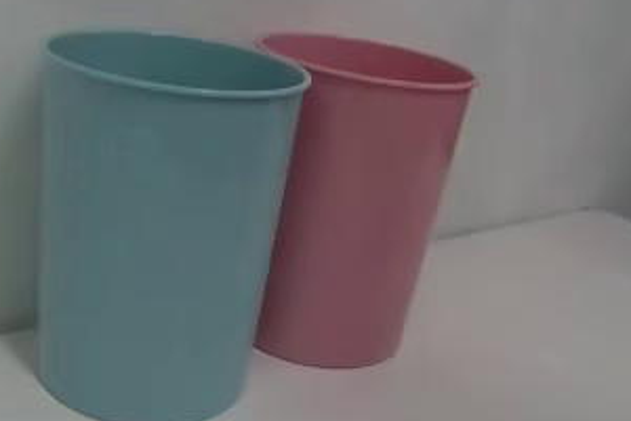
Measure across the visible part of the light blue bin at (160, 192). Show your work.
True size ≈ 14.3 cm
Opposite edges: (41, 210), (270, 251)
Apparent size = √((270 − 41)² + (251 − 210)²) = 233 px
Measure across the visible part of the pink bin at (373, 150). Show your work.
True size ≈ 25.9 cm
Opposite edges: (363, 365), (368, 41)
Apparent size = √((368 − 363)² + (365 − 41)²) = 324 px
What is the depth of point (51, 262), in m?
0.505
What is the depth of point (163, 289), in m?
0.484
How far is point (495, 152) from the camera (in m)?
0.894
